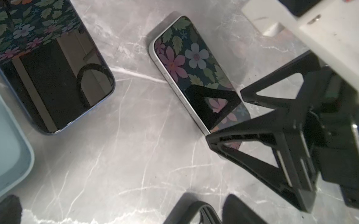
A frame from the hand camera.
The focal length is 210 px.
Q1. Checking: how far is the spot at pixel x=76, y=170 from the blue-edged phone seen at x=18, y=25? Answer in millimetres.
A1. 106 mm

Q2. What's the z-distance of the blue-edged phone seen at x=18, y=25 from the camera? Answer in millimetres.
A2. 115 mm

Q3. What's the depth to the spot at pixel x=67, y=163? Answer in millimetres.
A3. 136 mm

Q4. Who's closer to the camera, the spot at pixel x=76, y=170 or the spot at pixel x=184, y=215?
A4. the spot at pixel x=76, y=170

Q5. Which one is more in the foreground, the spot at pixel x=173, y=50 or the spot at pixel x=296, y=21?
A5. the spot at pixel x=296, y=21

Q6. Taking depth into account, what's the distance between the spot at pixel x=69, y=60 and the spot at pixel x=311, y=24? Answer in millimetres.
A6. 155 mm

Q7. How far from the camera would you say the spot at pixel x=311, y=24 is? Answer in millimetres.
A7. 136 mm

